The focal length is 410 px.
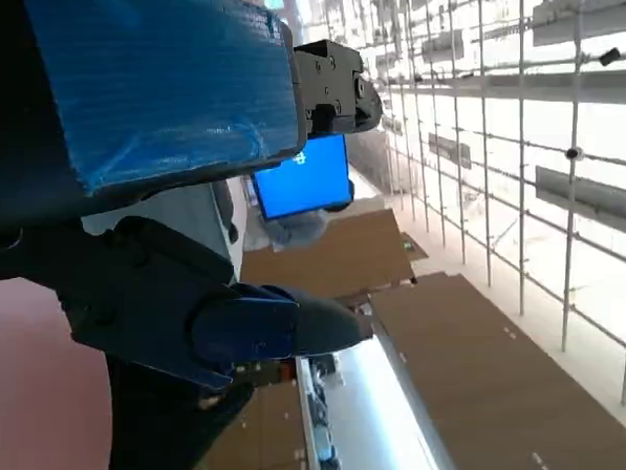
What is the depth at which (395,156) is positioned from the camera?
5.302 m

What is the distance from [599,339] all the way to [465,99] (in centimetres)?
242.6

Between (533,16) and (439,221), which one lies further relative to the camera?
(439,221)

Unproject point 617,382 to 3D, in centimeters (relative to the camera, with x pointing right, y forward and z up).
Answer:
(190.9, 258.0, -92.5)

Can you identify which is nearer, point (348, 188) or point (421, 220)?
point (348, 188)

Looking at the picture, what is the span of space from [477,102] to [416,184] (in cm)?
142.7

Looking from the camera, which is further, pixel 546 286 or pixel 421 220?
pixel 421 220

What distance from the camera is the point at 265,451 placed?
2.353m

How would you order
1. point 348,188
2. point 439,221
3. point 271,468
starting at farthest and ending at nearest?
point 439,221
point 271,468
point 348,188

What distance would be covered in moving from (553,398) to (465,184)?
7.949ft

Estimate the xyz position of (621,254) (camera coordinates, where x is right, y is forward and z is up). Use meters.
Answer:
(2.008, 2.676, -0.126)

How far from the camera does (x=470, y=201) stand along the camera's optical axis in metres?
4.328

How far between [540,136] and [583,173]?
19.09 inches

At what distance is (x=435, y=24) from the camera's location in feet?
13.895

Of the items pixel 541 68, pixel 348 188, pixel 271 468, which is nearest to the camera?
pixel 348 188

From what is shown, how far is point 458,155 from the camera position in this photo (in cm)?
427.7

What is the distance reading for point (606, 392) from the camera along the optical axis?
8.315ft

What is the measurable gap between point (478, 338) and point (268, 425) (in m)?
1.574

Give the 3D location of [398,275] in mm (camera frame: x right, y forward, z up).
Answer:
(793, 3811, -372)

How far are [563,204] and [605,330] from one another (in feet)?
3.054

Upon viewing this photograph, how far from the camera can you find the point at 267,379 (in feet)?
9.762

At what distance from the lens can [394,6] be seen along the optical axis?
4677 millimetres

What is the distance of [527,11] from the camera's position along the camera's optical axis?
301.8cm
